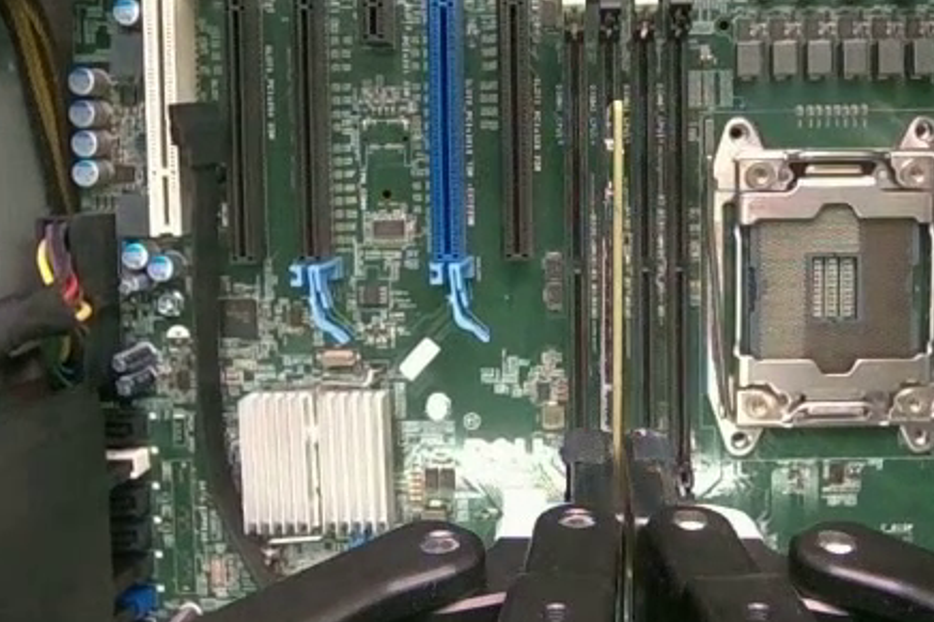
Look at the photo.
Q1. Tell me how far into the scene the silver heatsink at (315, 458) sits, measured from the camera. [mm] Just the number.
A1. 256

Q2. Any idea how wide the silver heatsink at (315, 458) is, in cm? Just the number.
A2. 4.7

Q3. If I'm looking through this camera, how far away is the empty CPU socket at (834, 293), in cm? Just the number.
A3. 25.5

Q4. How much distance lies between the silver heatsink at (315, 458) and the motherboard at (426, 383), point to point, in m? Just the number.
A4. 0.040

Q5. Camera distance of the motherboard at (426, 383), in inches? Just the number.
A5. 10.3

